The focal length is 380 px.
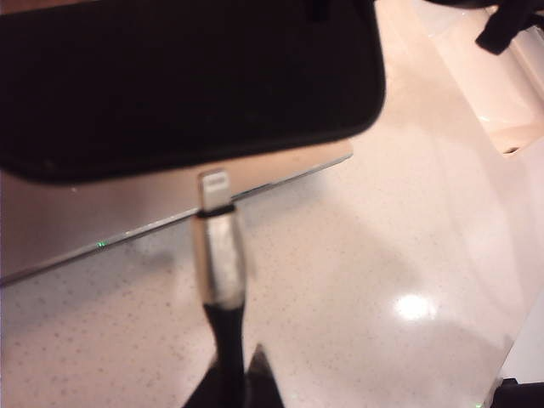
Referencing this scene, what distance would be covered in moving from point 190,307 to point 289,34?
0.447 ft

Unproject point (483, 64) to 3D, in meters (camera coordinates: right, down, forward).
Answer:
(0.341, -0.235, 0.648)

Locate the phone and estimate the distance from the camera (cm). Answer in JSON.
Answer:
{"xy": [188, 76], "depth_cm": 6.5}

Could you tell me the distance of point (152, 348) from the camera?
0.161m

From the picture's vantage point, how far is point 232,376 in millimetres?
87

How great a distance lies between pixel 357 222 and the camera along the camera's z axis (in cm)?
27.3

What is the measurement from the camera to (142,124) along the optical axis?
0.061 metres

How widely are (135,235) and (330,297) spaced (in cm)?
12.2

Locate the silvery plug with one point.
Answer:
(214, 189)

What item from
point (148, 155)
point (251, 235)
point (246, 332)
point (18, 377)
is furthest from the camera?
point (251, 235)

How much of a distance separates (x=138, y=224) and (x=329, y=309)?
0.399 feet

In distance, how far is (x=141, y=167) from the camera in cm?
6.1

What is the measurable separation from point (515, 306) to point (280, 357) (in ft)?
0.908

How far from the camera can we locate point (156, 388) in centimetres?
15.6

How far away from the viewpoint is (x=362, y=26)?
84 millimetres

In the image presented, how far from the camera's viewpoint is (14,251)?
0.428ft

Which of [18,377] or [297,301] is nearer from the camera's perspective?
[18,377]

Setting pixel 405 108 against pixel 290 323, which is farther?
pixel 405 108

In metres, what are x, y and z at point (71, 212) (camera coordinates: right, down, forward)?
(-0.078, 0.003, 0.146)
